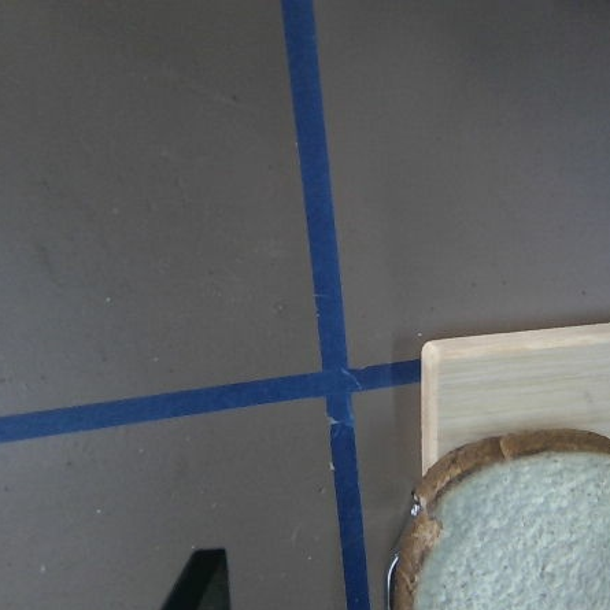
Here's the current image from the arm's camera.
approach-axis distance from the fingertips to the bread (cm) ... 8.3
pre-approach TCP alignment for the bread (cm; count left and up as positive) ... -4.1, -4.8
